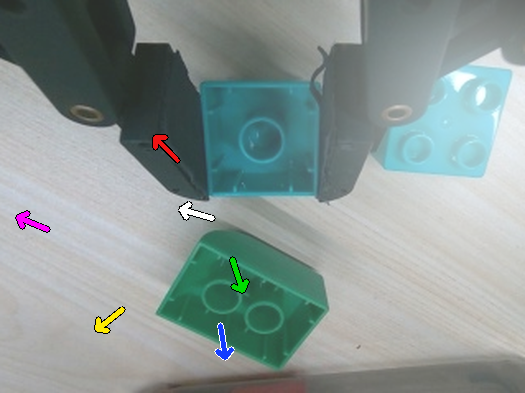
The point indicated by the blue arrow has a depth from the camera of 15.6 centimetres.
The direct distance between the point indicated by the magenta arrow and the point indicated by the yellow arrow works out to 5.4 centimetres.
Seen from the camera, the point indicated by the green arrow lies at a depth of 11.9 centimetres.
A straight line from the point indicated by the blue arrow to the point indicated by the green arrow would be 5.5 centimetres long.
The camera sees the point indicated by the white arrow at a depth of 13.3 centimetres.
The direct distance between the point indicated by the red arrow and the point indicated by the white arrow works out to 6.3 centimetres.
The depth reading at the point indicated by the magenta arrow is 13.7 centimetres.
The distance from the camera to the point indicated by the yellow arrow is 15.4 centimetres.
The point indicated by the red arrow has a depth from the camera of 7.3 centimetres.
